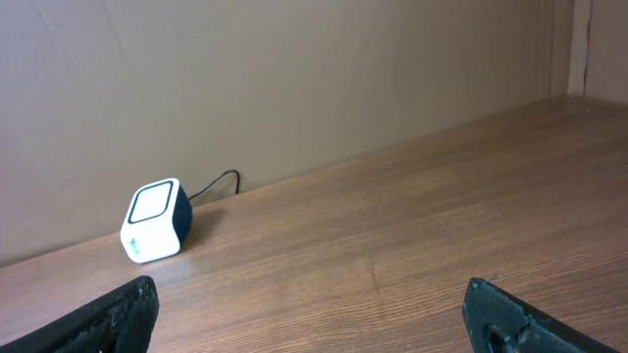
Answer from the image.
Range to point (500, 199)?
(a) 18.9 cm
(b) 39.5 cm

b

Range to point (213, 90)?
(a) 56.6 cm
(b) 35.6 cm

a

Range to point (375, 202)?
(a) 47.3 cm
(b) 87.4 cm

a

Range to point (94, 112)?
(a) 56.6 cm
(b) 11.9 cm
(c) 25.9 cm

a

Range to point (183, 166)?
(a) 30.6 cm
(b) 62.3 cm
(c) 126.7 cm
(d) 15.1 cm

b

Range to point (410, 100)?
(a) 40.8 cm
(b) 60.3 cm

b

